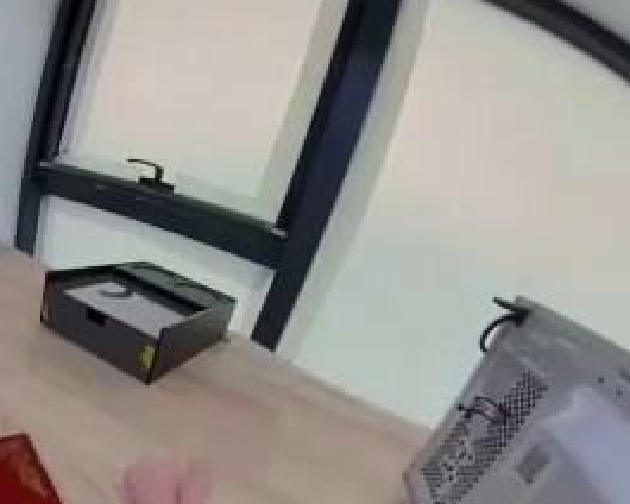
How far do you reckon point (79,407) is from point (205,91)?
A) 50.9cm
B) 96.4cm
B
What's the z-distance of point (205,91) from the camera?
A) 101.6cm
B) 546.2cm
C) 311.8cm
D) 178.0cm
A
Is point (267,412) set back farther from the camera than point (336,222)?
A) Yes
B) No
B
